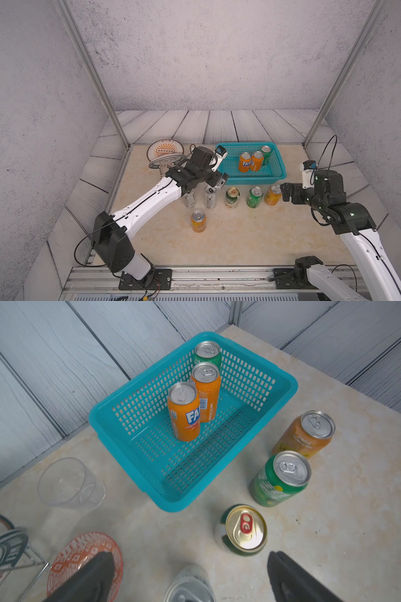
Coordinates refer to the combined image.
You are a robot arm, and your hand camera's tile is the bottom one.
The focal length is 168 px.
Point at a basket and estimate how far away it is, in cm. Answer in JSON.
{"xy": [167, 505], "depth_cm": 24.3}
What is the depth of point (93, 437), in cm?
41.8
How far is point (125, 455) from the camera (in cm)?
28.3
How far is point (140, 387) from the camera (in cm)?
36.3
